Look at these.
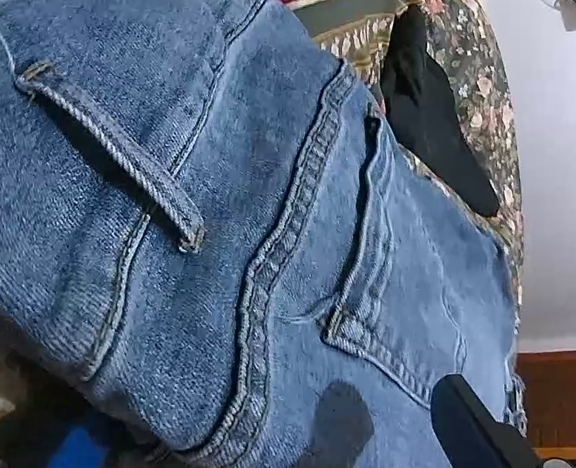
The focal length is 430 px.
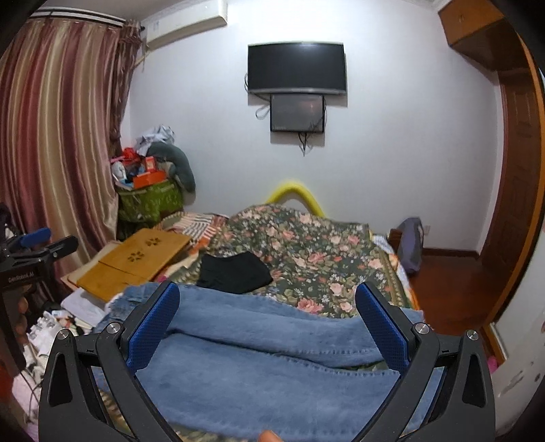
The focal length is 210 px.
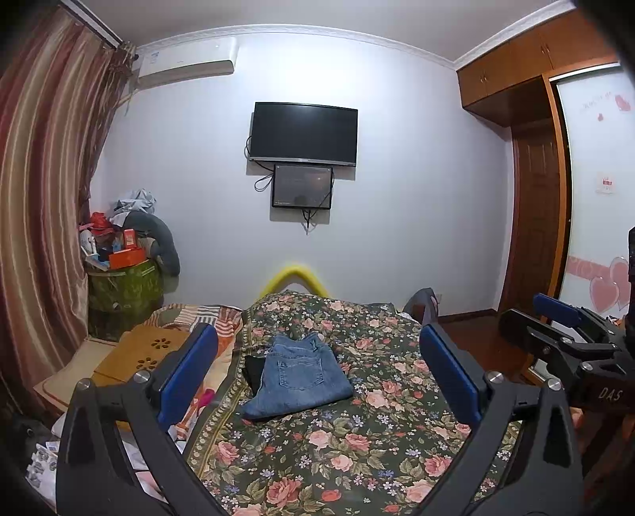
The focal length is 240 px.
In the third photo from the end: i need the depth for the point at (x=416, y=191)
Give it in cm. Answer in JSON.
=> {"estimate_cm": 24.4}
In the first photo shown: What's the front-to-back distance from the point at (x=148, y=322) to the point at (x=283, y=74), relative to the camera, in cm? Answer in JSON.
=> {"estimate_cm": 6.7}
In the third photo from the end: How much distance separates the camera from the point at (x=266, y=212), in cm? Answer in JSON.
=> {"estimate_cm": 11.5}
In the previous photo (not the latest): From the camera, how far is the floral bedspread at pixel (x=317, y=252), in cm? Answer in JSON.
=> {"estimate_cm": 75.2}
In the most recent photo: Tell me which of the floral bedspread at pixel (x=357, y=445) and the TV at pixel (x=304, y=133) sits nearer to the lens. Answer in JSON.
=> {"estimate": "floral bedspread"}
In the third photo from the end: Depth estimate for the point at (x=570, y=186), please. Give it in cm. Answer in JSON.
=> {"estimate_cm": 163.7}
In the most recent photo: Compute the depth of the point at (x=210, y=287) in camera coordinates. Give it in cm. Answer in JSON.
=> {"estimate_cm": 168.5}
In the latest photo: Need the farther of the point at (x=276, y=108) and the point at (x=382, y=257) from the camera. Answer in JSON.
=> {"estimate": "point at (x=382, y=257)"}
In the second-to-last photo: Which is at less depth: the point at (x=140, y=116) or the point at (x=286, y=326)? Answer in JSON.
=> {"estimate": "point at (x=286, y=326)"}
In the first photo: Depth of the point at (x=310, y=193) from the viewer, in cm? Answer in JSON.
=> {"estimate_cm": 12.8}
